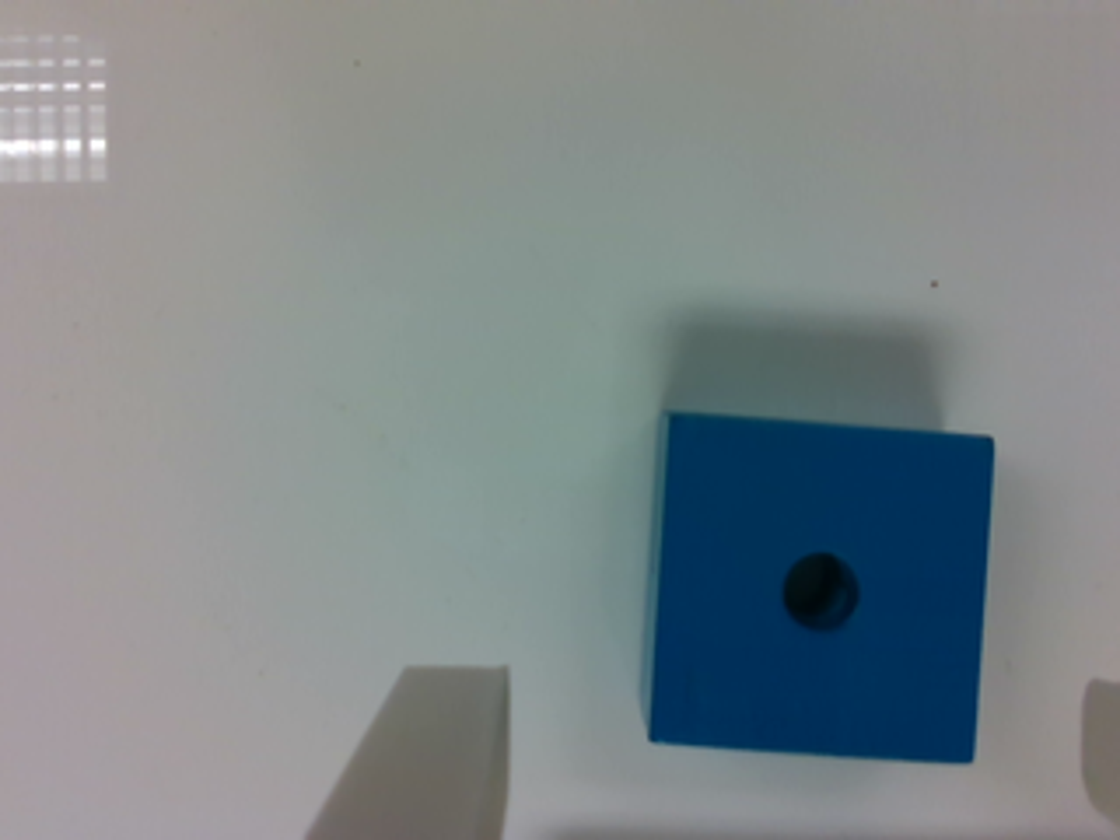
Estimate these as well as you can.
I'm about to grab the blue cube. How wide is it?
6.9cm.
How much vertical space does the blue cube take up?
2.9cm.
